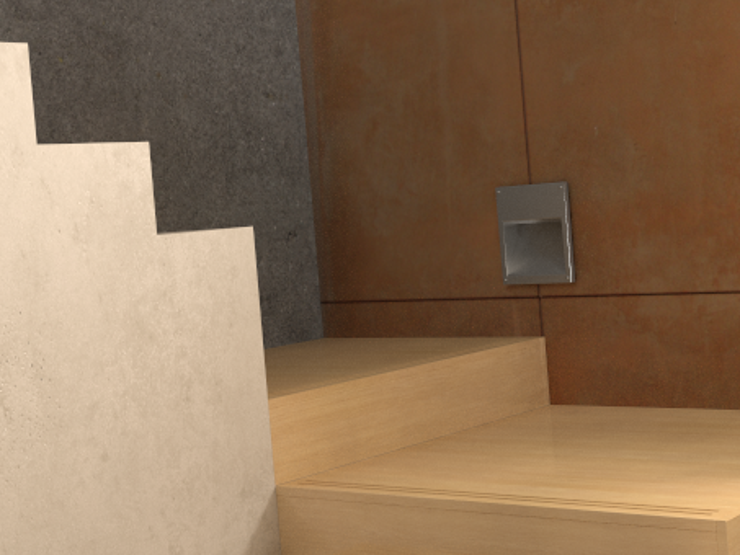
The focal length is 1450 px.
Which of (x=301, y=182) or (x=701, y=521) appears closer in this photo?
(x=701, y=521)

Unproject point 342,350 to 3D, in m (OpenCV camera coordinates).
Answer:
(-0.07, 0.19, 3.92)

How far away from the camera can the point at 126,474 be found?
278 centimetres

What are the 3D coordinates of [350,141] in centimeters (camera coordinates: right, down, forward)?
(-5, -39, 418)

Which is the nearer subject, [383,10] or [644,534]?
[644,534]

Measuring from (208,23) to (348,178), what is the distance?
1.92 ft

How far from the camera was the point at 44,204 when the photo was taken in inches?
105

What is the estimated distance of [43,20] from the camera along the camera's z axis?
3632mm

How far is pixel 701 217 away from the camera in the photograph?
11.3 ft

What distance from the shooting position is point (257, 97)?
4.15m

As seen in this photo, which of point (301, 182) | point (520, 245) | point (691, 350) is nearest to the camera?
point (691, 350)

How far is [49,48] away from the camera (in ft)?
12.0

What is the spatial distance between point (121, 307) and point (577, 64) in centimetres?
144

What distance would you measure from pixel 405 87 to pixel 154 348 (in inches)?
57.2

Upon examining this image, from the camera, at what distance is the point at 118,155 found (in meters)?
2.78

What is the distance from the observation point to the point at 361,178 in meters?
4.16

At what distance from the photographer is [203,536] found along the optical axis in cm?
291

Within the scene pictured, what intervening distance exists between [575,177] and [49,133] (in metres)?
1.30

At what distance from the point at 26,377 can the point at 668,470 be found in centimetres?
121

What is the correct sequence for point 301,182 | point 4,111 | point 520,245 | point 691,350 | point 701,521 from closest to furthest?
point 701,521, point 4,111, point 691,350, point 520,245, point 301,182

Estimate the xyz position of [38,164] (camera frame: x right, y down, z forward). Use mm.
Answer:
(-584, -203, 2652)

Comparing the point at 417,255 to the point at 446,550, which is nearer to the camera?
the point at 446,550

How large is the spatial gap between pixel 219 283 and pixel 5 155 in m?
0.53
